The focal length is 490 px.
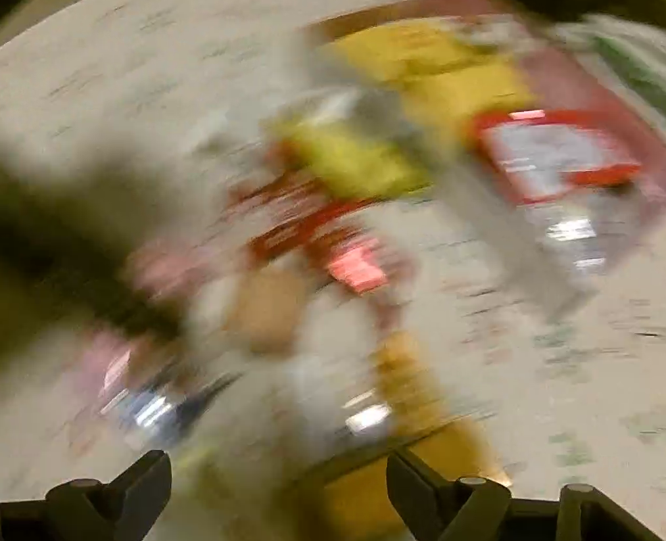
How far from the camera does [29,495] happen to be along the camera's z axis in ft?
0.601

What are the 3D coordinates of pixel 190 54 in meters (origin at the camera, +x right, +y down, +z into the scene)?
(-0.106, -0.175, 0.350)

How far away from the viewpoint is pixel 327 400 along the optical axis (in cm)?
21.6

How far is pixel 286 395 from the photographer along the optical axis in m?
0.225

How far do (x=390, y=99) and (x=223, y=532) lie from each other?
0.824 feet

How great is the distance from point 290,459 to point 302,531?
0.034 metres

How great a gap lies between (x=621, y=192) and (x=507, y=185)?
0.453ft

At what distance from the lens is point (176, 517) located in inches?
7.50

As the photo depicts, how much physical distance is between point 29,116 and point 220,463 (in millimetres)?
292

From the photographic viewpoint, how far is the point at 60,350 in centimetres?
22.3

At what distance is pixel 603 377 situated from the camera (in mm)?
254

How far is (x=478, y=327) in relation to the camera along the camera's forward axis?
0.259 metres

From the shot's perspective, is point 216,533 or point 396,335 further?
point 396,335

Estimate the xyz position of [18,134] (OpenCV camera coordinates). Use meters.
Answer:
(-0.225, -0.110, 0.296)

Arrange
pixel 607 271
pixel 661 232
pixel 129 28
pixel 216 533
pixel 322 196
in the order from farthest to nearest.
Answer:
pixel 129 28, pixel 661 232, pixel 607 271, pixel 322 196, pixel 216 533

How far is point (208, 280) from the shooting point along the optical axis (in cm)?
25.3

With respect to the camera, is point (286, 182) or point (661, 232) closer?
point (286, 182)

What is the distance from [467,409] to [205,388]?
0.131 meters

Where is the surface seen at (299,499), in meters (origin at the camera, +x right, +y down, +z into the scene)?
(-0.014, 0.102, 0.202)

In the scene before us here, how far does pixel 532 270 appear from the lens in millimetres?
254

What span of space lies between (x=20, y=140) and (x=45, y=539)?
32.0 centimetres

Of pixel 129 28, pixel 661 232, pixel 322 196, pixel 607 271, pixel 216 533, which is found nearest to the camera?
pixel 216 533
